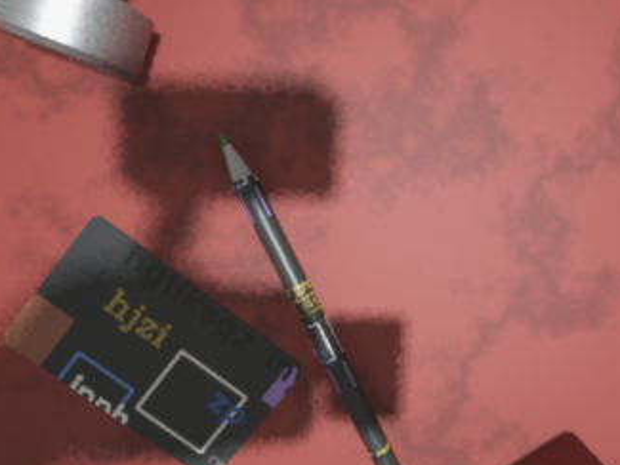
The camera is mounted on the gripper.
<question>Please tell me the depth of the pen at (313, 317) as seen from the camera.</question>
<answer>The range from the camera to the pen at (313, 317) is 15.3 cm.</answer>
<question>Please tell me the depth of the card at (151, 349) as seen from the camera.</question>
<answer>The range from the camera to the card at (151, 349) is 16.5 cm.</answer>
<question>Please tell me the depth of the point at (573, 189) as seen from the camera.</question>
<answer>The range from the camera to the point at (573, 189) is 15.0 cm.</answer>
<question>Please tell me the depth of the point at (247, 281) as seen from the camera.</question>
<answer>The range from the camera to the point at (247, 281) is 16.1 cm.</answer>
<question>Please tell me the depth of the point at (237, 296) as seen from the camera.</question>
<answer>The range from the camera to the point at (237, 296) is 16.2 cm.</answer>
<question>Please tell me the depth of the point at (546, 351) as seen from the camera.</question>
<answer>The range from the camera to the point at (546, 351) is 15.7 cm.</answer>
